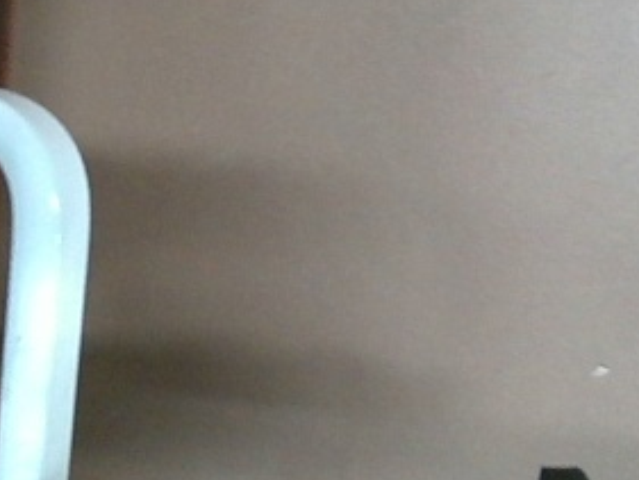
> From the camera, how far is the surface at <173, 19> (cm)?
27.2 centimetres
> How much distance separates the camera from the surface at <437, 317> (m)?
0.274 metres
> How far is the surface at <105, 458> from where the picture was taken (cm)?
29.7 centimetres
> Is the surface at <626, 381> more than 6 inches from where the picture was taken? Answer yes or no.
yes
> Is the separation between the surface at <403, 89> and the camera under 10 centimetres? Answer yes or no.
no
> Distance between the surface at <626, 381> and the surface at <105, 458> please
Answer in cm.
16.8 centimetres
